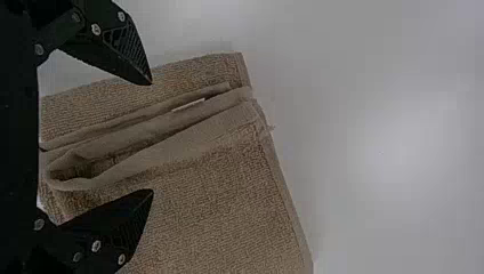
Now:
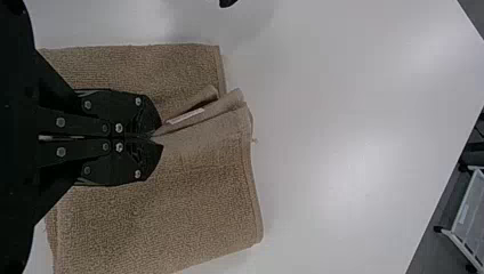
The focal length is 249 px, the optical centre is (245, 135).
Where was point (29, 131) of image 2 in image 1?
on the gripper
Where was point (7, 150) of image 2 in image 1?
on the gripper
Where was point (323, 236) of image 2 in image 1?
[430, 160]
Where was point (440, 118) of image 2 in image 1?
out of view
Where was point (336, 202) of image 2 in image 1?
[442, 124]
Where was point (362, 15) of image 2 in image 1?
out of view
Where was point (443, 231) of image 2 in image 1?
out of view
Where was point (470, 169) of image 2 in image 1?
out of view
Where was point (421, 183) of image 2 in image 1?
out of view
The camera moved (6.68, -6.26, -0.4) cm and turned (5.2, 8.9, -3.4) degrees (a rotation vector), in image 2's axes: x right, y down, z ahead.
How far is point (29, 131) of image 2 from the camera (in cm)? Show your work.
In image 1: it moves with the camera, so can't triangulate
Estimated depth ≈ 9.5 cm
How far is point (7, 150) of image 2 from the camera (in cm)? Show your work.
In image 1: it moves with the camera, so can't triangulate
Estimated depth ≈ 8.7 cm
